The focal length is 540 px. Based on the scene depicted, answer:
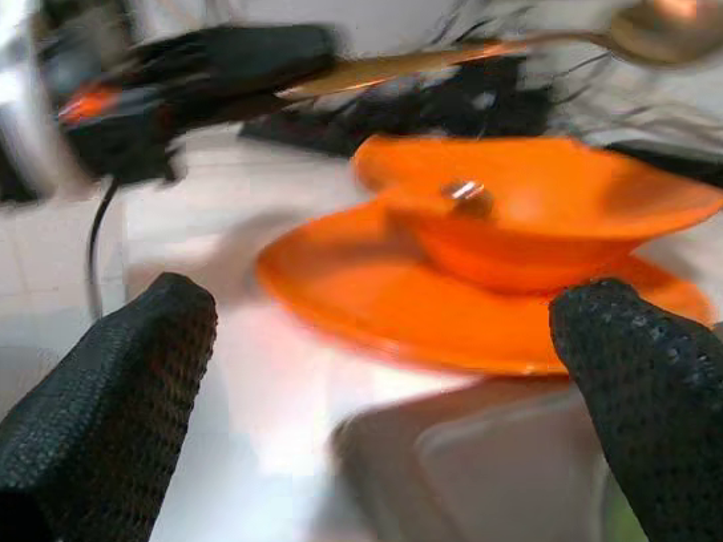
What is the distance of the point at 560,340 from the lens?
0.323 ft

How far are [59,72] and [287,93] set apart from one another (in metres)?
0.078

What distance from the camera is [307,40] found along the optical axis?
0.633 ft

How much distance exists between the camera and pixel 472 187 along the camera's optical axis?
0.271 meters

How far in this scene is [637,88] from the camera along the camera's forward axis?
0.602 metres

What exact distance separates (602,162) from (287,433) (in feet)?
0.885

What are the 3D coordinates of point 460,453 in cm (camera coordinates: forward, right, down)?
(18.3, 3.4, 6.3)

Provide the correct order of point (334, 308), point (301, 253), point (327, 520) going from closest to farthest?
point (327, 520) → point (334, 308) → point (301, 253)

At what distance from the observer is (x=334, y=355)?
0.239 m

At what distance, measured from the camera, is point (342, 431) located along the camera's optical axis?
19.2cm

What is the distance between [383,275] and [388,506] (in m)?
0.155

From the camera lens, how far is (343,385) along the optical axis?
0.727 feet

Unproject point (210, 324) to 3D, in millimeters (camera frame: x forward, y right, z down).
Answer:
(96, -27, 10)

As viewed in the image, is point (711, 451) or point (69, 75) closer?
point (711, 451)

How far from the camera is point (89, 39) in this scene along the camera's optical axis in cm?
17.7

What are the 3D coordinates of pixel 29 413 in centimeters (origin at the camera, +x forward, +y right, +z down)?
(6.1, -3.9, 1.7)

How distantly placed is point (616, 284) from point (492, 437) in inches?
4.49

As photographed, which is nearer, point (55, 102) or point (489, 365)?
point (55, 102)

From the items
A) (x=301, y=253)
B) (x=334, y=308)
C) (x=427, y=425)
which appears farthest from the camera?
(x=301, y=253)

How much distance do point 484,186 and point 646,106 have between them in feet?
1.122

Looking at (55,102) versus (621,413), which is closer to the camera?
(621,413)

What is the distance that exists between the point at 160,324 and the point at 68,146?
0.445 ft

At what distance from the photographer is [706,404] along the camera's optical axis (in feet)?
0.216
